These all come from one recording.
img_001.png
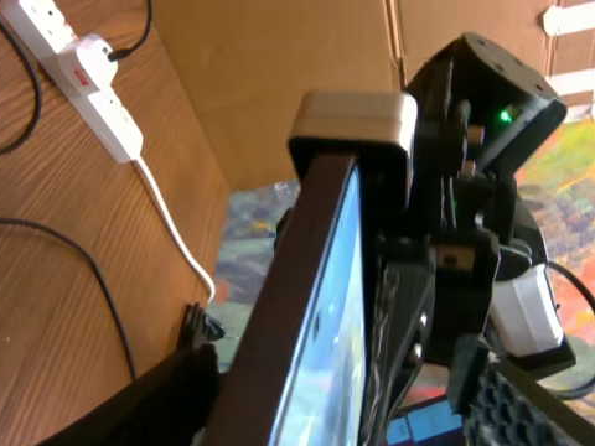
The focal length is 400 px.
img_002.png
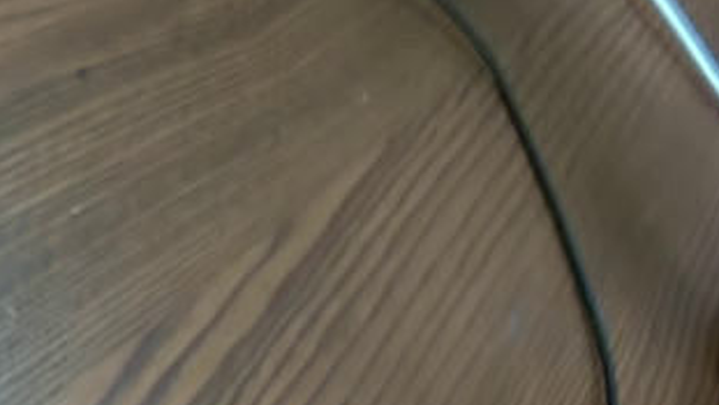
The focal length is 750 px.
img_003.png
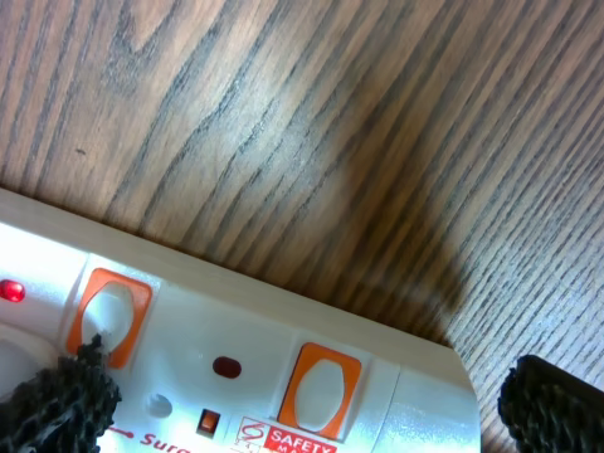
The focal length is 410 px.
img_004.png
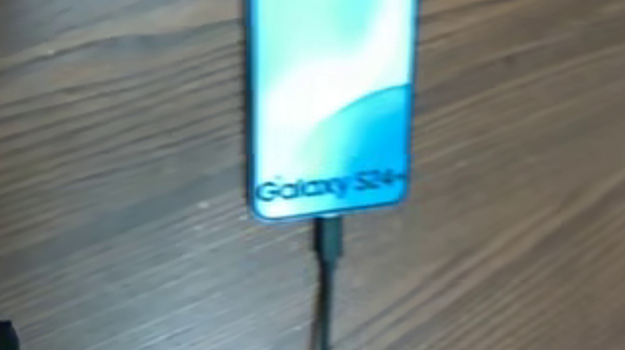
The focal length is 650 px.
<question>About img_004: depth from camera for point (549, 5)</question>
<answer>31.9 cm</answer>
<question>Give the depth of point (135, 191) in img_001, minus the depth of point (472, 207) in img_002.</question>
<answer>20.9 cm</answer>
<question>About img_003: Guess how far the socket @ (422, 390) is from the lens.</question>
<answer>9.8 cm</answer>
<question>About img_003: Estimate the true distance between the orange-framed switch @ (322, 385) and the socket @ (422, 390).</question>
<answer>2.4 cm</answer>
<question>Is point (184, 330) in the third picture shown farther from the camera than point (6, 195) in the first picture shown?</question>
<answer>no</answer>
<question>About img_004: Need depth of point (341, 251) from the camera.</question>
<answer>30.4 cm</answer>
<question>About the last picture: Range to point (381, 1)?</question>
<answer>27.3 cm</answer>
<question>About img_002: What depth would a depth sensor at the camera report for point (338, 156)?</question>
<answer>32.5 cm</answer>
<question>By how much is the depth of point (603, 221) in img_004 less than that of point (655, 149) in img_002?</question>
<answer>11.1 cm</answer>
